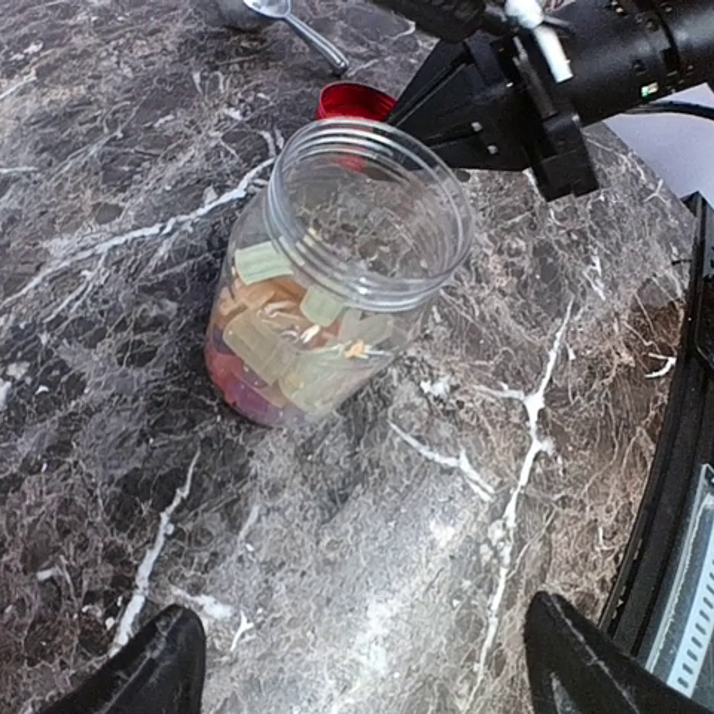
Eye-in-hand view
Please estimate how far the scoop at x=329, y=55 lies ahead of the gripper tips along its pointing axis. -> 0.343 m.
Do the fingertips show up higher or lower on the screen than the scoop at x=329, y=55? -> Lower.
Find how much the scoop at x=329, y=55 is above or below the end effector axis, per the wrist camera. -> Up: 0.159 m.
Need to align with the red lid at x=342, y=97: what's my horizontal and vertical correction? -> Left: 0.011 m; up: 0.116 m.
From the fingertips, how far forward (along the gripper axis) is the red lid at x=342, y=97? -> 0.245 m.
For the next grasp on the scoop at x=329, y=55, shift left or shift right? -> Left.
